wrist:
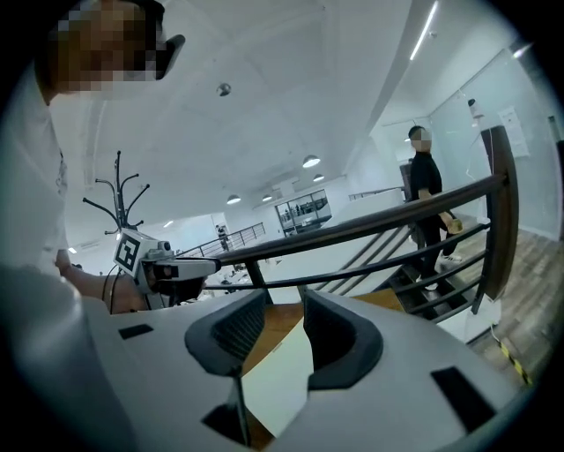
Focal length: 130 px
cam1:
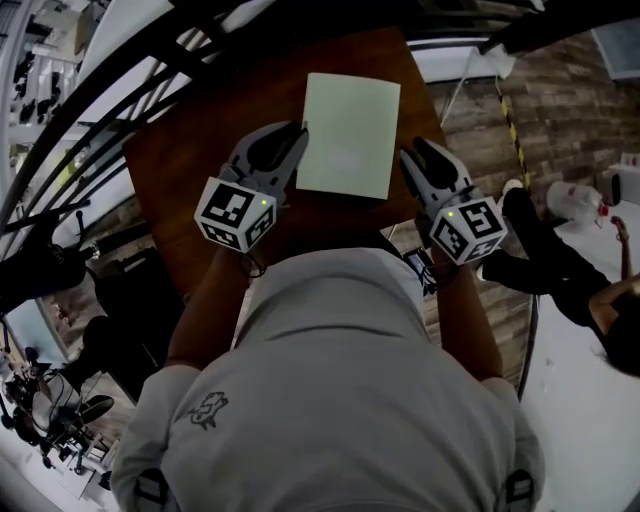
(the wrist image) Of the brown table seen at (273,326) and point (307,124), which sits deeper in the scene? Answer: point (307,124)
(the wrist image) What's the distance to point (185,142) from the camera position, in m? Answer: 2.51
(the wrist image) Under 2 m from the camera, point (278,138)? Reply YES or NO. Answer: NO
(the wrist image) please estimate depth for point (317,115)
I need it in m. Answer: 3.06
